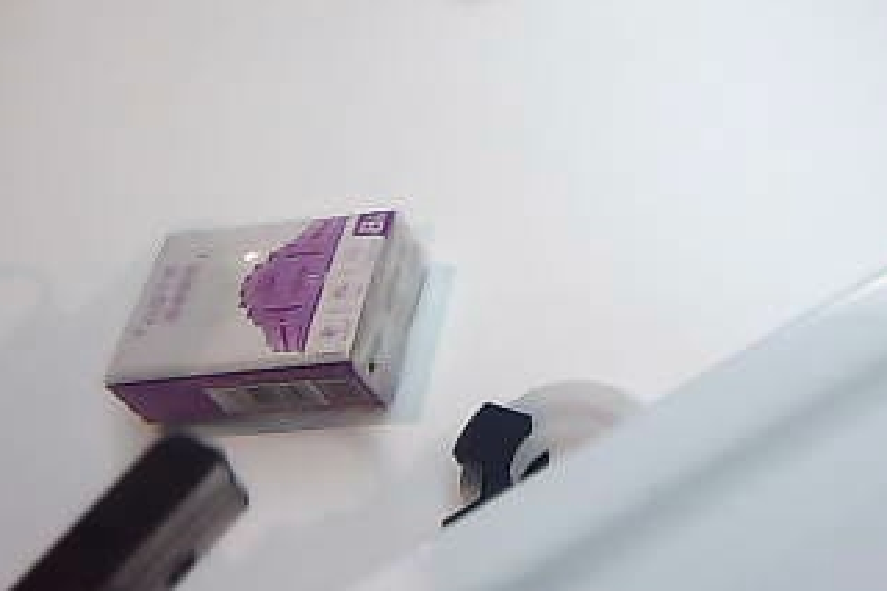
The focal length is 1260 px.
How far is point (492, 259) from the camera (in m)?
0.383
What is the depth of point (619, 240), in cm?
37.4
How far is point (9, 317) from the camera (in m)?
0.420
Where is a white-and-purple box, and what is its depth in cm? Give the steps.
Location: (275, 317)
Edge pixels: (127, 330), (414, 306)
Size in the image = sqrt((414 - 127)^2 + (330 - 306)^2) = 288 px
Real size: about 8.0 cm
Distance from the camera = focal length * real size / size in the image = 1260 * 8.0 / 288 = 35.0 cm
